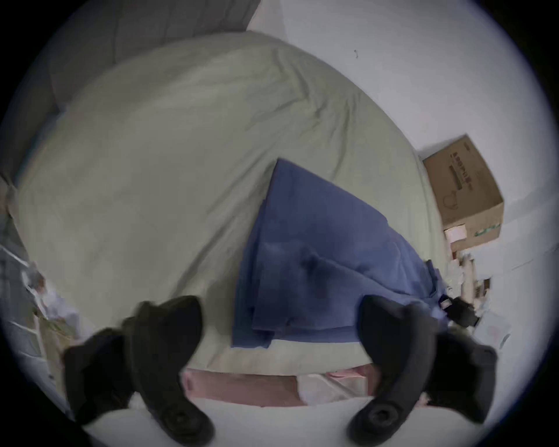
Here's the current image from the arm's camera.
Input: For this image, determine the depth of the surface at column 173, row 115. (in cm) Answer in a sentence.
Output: Along the camera's viewing axis, the surface at column 173, row 115 is 13.3 cm out.
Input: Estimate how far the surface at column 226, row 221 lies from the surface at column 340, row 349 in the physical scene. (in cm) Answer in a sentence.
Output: The distance separating the surface at column 340, row 349 and the surface at column 226, row 221 is roughly 18.3 cm.
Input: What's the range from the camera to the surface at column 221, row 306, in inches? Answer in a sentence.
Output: In camera coordinates, the surface at column 221, row 306 has a depth of 4.2 in.
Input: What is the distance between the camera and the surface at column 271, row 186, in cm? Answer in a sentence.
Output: From the viewpoint of this photo, the surface at column 271, row 186 is 15.6 cm away.
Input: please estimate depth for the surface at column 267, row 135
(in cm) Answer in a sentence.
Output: The distance between the lens and the surface at column 267, row 135 is 18.1 cm.
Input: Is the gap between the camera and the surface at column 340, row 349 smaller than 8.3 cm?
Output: no
